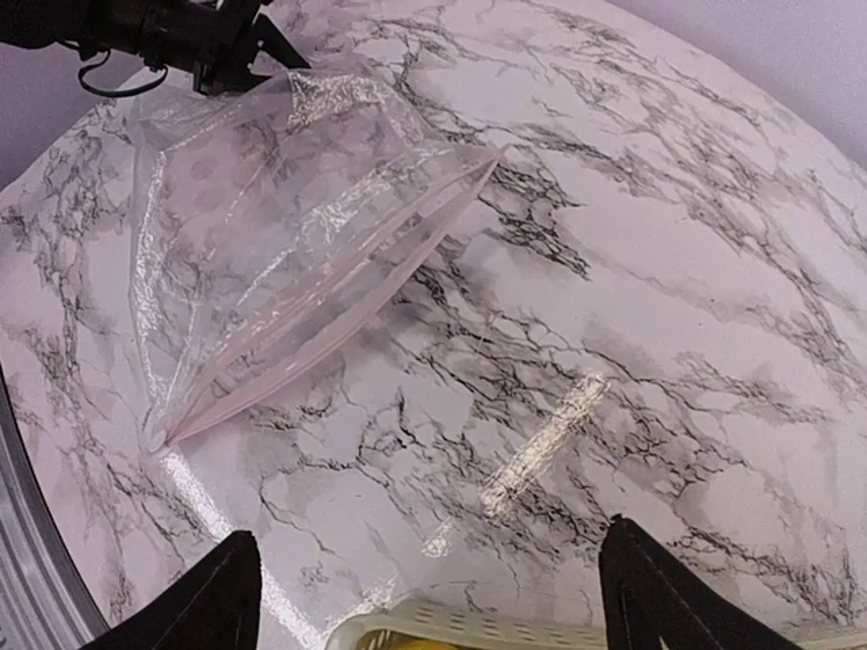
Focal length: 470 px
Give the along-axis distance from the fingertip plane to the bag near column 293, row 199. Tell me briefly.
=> Still 0.267 meters.
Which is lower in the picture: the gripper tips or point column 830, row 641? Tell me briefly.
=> Point column 830, row 641 is lower in the picture.
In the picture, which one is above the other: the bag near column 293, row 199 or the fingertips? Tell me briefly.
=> In the picture, the bag near column 293, row 199 is above the fingertips.
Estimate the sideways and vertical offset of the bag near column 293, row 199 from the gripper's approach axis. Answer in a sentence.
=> Shift 0.093 meters to the left and 0.026 meters up.
